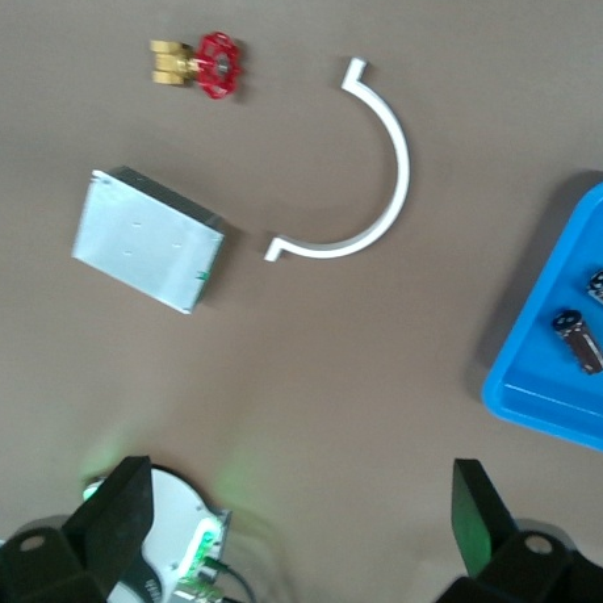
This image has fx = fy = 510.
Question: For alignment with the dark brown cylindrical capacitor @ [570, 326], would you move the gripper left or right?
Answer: right

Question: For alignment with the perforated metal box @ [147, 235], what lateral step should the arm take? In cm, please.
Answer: left by 17

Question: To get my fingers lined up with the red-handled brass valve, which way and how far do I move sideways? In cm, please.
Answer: left by 9

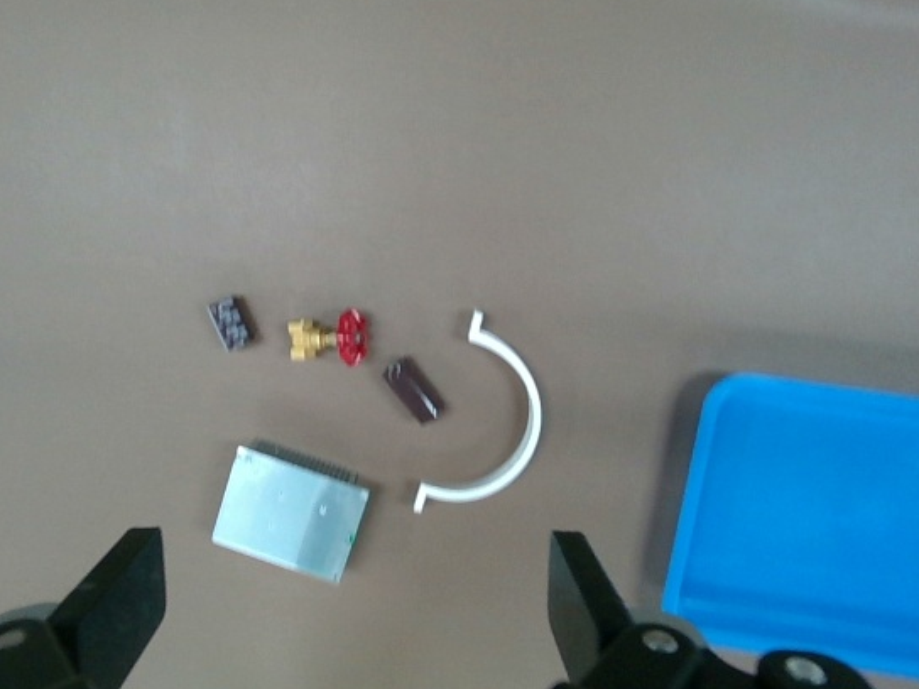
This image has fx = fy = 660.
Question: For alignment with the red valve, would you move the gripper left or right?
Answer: left

